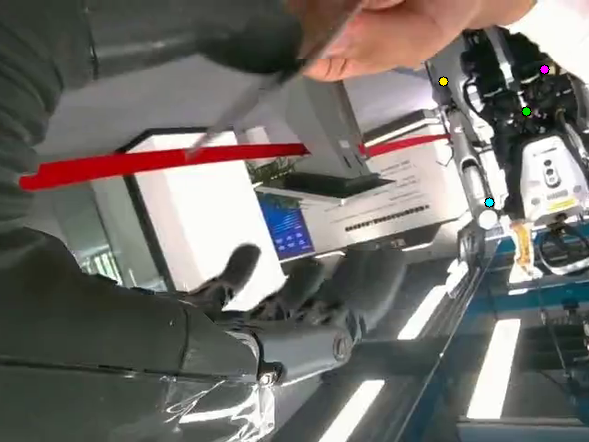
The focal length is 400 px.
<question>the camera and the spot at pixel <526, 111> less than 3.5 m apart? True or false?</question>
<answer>True</answer>
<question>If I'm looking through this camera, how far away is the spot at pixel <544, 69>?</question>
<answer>1.83 m</answer>
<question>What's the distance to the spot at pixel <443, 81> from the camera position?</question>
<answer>1.97 m</answer>
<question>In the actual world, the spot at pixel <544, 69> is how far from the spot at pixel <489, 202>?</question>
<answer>0.67 m</answer>
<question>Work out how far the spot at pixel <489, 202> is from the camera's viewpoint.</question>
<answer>1.88 m</answer>
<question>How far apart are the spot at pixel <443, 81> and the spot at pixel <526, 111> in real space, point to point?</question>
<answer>0.42 m</answer>
